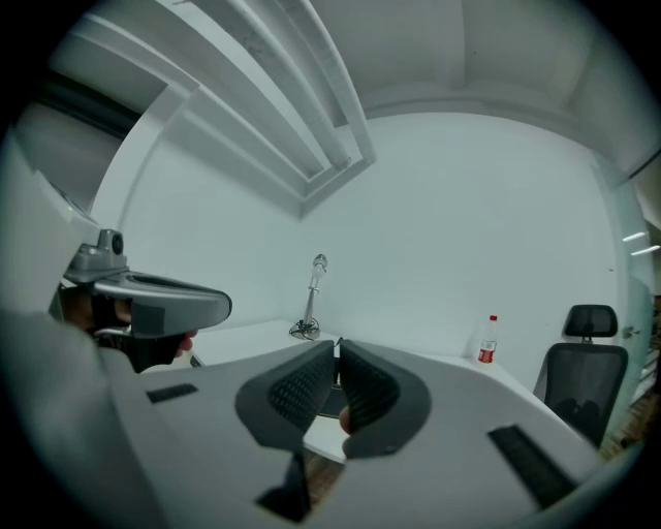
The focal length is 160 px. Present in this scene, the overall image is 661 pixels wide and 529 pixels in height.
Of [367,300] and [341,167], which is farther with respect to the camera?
[341,167]

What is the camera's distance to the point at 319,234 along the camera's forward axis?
1.02 m

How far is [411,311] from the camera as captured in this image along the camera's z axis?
69.6 cm

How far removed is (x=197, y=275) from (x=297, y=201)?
2.655 feet

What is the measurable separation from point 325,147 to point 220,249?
858mm

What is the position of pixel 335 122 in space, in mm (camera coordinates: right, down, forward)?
(22, -1344, 1196)

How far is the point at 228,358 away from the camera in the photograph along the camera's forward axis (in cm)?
41.1

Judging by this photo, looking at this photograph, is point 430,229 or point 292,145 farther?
point 292,145

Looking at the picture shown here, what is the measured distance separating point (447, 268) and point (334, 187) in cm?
86.9

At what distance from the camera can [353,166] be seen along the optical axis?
1.00 metres

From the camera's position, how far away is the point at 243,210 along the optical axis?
2.347 feet

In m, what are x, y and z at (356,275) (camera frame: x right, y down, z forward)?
(0.133, 0.071, 0.855)

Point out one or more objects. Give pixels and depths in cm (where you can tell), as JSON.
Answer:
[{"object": "silver desk lamp", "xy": [312, 301], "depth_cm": 78.3}, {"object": "red-capped bottle", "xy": [485, 342]}]

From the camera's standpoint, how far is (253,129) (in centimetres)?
67.2

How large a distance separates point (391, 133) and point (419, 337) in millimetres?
1333

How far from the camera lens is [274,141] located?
31.82 inches

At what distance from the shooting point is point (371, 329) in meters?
0.77

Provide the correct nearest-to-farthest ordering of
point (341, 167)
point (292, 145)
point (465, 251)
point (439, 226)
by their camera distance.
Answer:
point (465, 251)
point (439, 226)
point (292, 145)
point (341, 167)
